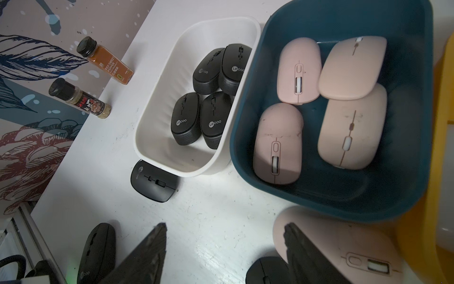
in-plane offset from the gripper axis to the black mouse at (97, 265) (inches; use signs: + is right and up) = -8, -7
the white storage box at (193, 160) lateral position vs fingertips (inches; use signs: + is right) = -2
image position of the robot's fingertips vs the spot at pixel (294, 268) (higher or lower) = higher
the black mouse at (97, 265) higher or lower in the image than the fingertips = lower
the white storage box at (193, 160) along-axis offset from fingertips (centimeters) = 17
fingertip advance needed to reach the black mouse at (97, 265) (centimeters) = 8
